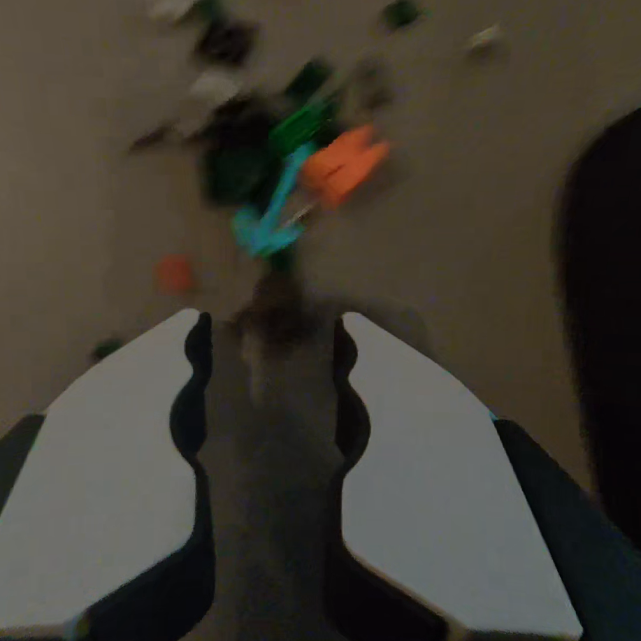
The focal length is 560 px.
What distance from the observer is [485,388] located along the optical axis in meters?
0.168

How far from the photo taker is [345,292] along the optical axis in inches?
6.86

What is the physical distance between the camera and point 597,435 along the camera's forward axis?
0.160m

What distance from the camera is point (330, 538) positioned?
7.1cm

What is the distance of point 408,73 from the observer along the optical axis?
19.7cm

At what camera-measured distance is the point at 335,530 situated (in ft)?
0.238
